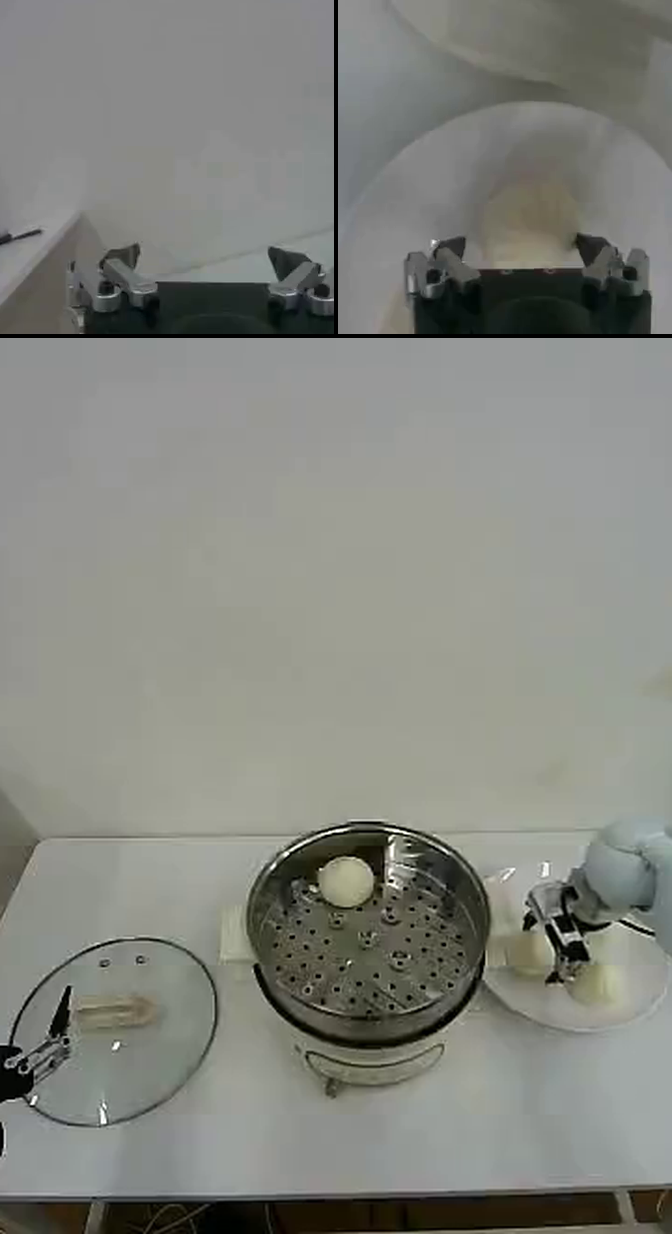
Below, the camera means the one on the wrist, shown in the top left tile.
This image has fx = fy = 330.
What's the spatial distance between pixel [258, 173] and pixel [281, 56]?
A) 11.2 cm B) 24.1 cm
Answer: B)
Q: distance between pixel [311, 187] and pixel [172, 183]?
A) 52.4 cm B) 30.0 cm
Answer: B)
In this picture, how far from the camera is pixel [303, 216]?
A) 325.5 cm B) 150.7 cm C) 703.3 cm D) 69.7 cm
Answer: D)
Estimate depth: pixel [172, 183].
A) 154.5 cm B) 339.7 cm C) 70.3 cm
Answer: C)
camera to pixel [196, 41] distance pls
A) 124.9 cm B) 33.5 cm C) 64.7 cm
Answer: C)
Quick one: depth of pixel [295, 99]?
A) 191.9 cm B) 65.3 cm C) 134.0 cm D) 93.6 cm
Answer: B)
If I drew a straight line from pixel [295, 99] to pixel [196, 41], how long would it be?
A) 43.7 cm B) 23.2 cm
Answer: B)
